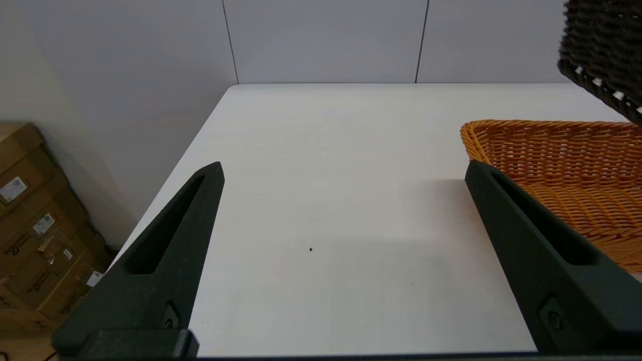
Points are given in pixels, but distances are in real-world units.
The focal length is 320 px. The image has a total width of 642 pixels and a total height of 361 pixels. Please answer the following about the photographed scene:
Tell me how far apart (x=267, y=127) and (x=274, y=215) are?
230mm

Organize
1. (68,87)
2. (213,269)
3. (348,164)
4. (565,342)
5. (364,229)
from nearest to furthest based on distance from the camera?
(565,342) < (213,269) < (364,229) < (348,164) < (68,87)

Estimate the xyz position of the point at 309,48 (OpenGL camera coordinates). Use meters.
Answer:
(-0.034, 0.291, -0.689)

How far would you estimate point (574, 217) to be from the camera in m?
0.376

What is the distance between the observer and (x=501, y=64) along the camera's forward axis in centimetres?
70.2

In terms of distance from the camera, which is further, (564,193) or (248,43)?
(248,43)

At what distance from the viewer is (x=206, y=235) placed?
0.103m

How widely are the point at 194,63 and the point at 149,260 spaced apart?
0.731 metres

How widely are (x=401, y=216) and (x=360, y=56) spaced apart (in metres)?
0.430

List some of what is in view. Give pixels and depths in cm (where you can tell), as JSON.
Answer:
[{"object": "orange-tan basket", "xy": [556, 166], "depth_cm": 42.0}, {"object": "dark basket", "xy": [601, 45]}]

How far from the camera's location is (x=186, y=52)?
0.693 meters

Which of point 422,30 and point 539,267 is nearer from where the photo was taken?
point 539,267

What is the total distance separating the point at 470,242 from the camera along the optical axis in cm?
37.3

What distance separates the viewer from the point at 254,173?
0.479 m

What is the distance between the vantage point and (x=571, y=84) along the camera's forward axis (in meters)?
0.713

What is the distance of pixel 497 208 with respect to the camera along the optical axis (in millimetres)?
100

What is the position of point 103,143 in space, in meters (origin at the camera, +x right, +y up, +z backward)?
(-0.591, 0.111, -0.852)

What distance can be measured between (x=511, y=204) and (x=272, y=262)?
0.966 ft
